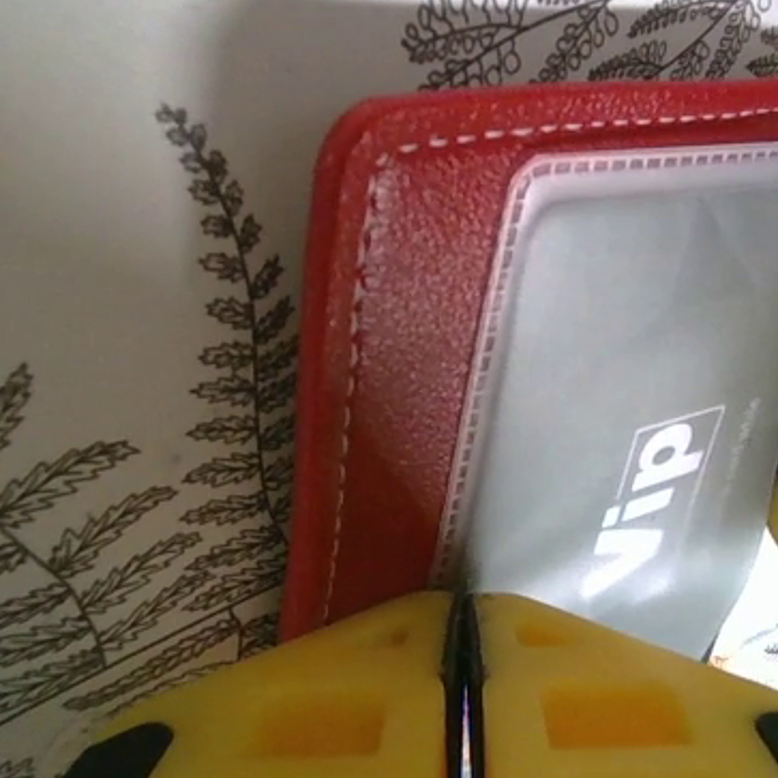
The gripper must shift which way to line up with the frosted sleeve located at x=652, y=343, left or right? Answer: right
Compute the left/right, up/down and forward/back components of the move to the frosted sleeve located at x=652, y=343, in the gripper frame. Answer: right: 0.020 m, up: 0.031 m, forward: 0.011 m
